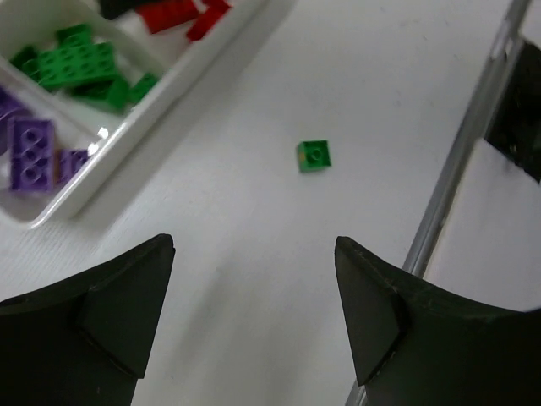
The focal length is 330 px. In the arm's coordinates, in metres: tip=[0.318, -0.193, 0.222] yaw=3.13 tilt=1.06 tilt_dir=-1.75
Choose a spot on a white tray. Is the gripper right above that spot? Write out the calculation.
White tray: pixel (187, 63)
Spot straight below the gripper: (203, 250)
Gap right in the picture ≈ -0.030 m
Gap up in the picture ≈ 0.151 m
Picture right, in the arm's axes = (cos(yaw), sin(yaw)) = (cos(3.13), sin(3.13)) = (-1.000, 0.012)
Picture up, in the arm's axes = (-sin(yaw), cos(yaw)) = (-0.012, -1.000)
Move = gap right × picture right + gap up × picture up = -0.030 × (-1.000, 0.012) + 0.151 × (-0.012, -1.000) = (0.028, -0.151) m
Goal = tip + move = (0.318, -0.193) + (0.028, -0.151) = (0.346, -0.344) m
Length of the move = √(0.028² + (-0.151)²) = 0.154 m
Lined up (within 0.02 m)? 0.154 ≥ 0.02, so no
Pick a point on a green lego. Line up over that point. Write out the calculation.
Green lego: pixel (313, 152)
Spot straight below the gripper: (203, 250)
Gap right in the picture ≈ 0.119 m
Gap up in the picture ≈ 0.112 m
Picture right, in the arm's axes = (cos(yaw), sin(yaw)) = (cos(3.13), sin(3.13)) = (-1.000, 0.012)
Picture up, in the arm's axes = (-sin(yaw), cos(yaw)) = (-0.012, -1.000)
Move = gap right × picture right + gap up × picture up = 0.119 × (-1.000, 0.012) + 0.112 × (-0.012, -1.000) = (-0.120, -0.111) m
Goal = tip + move = (0.318, -0.193) + (-0.120, -0.111) = (0.198, -0.304) m
Length of the move = √((-0.120)² + (-0.111)²) = 0.163 m
Lined up before moving (within 0.02 m)? 0.163 ≥ 0.02, so no
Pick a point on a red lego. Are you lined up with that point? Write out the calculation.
Red lego: pixel (161, 16)
Spot straight below the gripper: (203, 250)
Gap right in the picture ≈ -0.057 m
Gap up in the picture ≈ 0.242 m
Picture right, in the arm's axes = (cos(yaw), sin(yaw)) = (cos(3.13), sin(3.13)) = (-1.000, 0.012)
Picture up, in the arm's axes = (-sin(yaw), cos(yaw)) = (-0.012, -1.000)
Move = gap right × picture right + gap up × picture up = -0.057 × (-1.000, 0.012) + 0.242 × (-0.012, -1.000) = (0.054, -0.243) m
Goal = tip + move = (0.318, -0.193) + (0.054, -0.243) = (0.372, -0.436) m
Length of the move = √(0.054² + (-0.243)²) = 0.249 m
Lined up (within 0.02 m)? 0.249 ≥ 0.02, so no
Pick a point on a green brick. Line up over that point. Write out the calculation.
Green brick: pixel (72, 67)
Spot straight below the gripper: (203, 250)
Gap right in the picture ≈ -0.127 m
Gap up in the picture ≈ 0.158 m
Picture right, in the arm's axes = (cos(yaw), sin(yaw)) = (cos(3.13), sin(3.13)) = (-1.000, 0.012)
Picture up, in the arm's axes = (-sin(yaw), cos(yaw)) = (-0.012, -1.000)
Move = gap right × picture right + gap up × picture up = -0.127 × (-1.000, 0.012) + 0.158 × (-0.012, -1.000) = (0.125, -0.160) m
Goal = tip + move = (0.318, -0.193) + (0.125, -0.160) = (0.443, -0.353) m
Length of the move = √(0.125² + (-0.160)²) = 0.203 m
Lined up before moving (within 0.02 m)? 0.203 ≥ 0.02, so no
